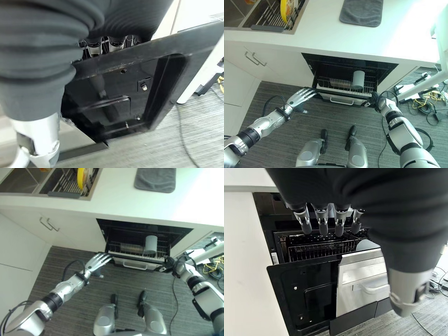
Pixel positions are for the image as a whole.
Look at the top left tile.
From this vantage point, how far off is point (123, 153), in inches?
~22.9 in.

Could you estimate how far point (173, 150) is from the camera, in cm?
~57.7 cm.

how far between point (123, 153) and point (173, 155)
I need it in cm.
~22.7 cm.

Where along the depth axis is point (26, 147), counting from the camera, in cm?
~7.2 cm.

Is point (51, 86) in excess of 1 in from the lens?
Yes.

